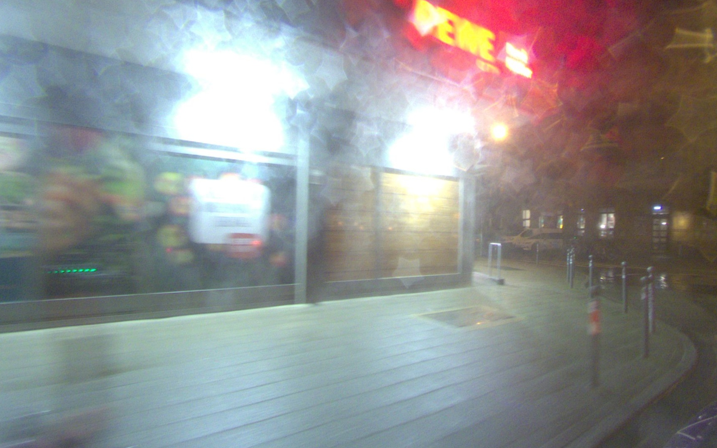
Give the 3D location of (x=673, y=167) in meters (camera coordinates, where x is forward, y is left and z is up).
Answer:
(29.19, -21.89, 3.76)

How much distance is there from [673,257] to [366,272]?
2543 cm

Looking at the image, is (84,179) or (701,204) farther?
(701,204)

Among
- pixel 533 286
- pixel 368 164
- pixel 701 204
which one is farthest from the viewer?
pixel 701 204

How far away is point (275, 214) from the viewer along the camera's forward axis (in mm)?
6882

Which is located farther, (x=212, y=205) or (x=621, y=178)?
(x=621, y=178)

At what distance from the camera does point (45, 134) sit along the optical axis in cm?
510

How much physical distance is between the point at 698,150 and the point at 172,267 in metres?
35.5

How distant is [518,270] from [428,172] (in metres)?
7.07

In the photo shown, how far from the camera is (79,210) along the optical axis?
17.5 feet

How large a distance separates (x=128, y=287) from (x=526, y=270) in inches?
490

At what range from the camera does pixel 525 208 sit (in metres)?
44.4

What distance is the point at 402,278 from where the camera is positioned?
8493 mm

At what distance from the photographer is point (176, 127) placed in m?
5.97

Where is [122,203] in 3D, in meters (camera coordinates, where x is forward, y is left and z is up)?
(5.60, 3.19, 0.26)

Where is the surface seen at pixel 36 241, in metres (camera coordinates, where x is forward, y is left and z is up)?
(5.04, 3.91, -0.20)

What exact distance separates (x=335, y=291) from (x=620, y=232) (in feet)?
104

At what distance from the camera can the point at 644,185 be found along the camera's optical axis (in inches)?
1165

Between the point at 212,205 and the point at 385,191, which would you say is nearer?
the point at 212,205

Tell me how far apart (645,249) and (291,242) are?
31.8 metres

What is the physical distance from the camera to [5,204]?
489 cm

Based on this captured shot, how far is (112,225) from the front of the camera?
216 inches

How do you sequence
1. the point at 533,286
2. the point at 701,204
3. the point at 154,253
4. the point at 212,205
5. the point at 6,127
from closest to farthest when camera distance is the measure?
the point at 6,127, the point at 154,253, the point at 212,205, the point at 533,286, the point at 701,204
